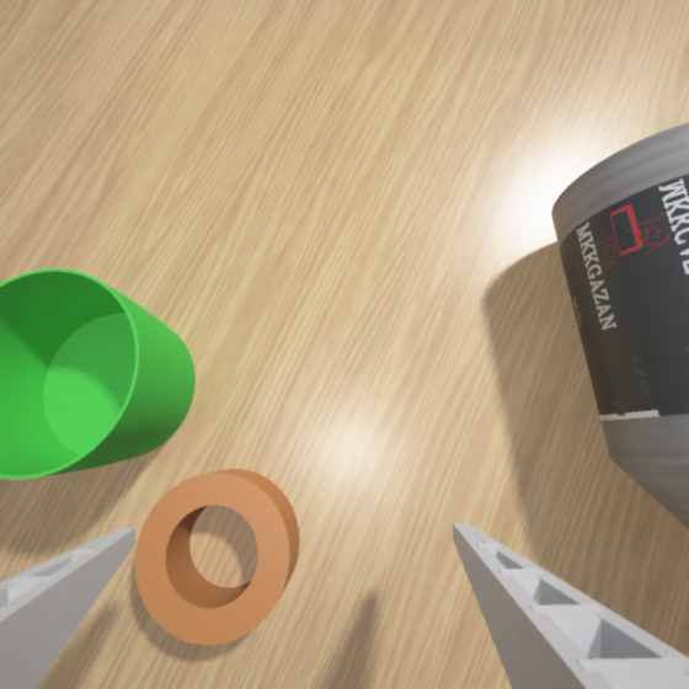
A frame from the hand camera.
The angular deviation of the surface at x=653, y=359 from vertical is 33 degrees.
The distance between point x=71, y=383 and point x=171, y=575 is 8.6 centimetres.
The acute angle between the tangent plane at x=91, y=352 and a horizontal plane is 0 degrees.
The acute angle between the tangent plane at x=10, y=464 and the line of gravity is 2 degrees.
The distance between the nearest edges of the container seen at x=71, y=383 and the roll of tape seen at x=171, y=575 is 1.9 centimetres.
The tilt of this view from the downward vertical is 13 degrees.
